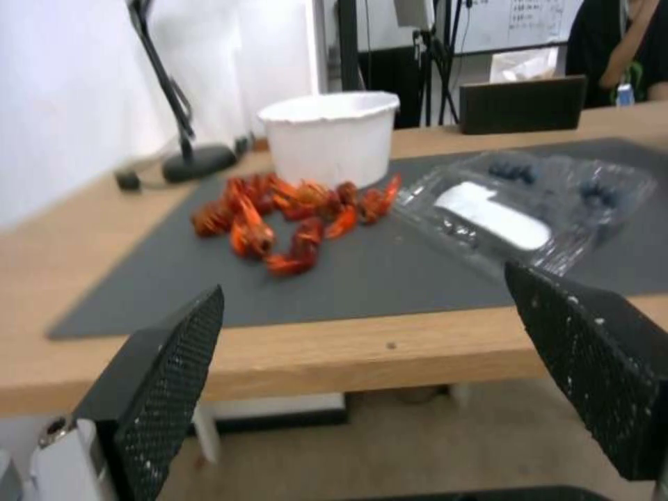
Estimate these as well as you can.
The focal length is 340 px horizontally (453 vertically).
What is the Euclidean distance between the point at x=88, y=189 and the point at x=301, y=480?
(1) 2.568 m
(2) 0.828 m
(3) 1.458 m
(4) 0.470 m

2

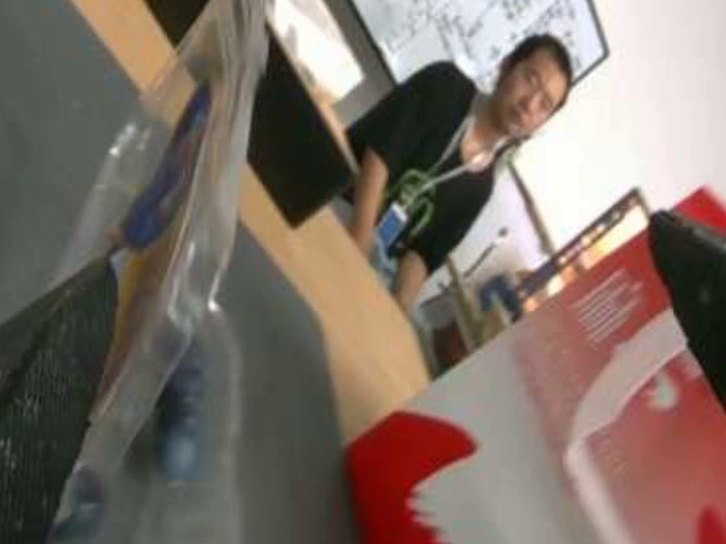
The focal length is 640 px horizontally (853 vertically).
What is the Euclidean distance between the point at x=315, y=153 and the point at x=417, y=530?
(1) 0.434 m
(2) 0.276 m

2

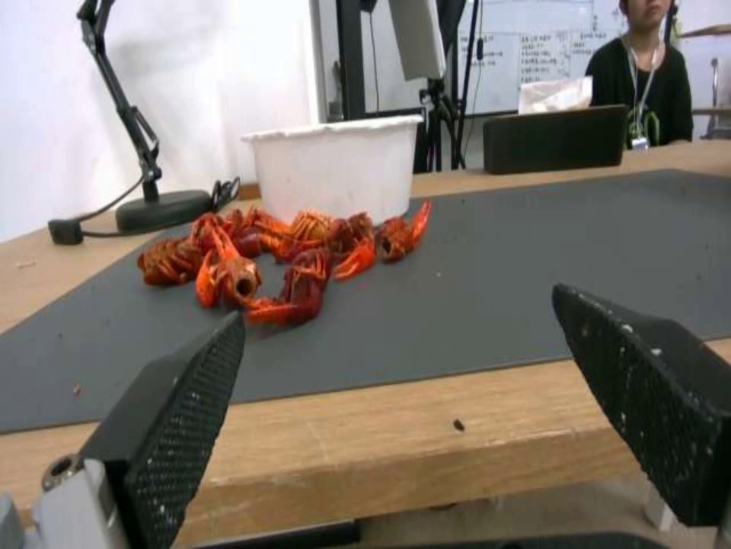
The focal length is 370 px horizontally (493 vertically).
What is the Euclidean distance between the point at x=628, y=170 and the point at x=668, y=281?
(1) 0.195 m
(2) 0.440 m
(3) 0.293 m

2

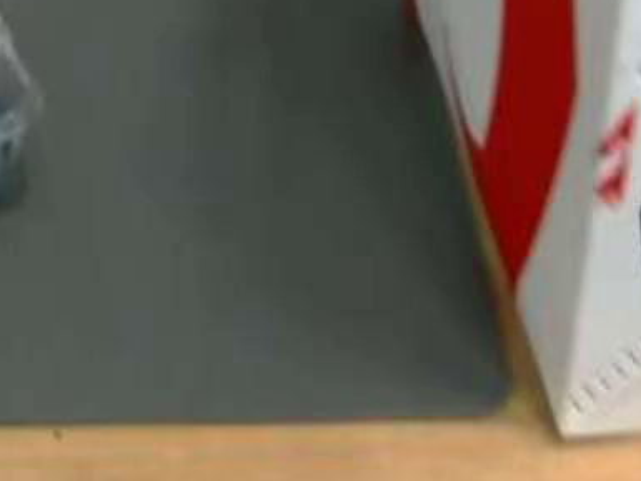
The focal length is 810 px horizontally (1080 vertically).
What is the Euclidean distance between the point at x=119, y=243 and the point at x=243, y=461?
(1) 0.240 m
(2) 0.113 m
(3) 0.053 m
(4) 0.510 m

2

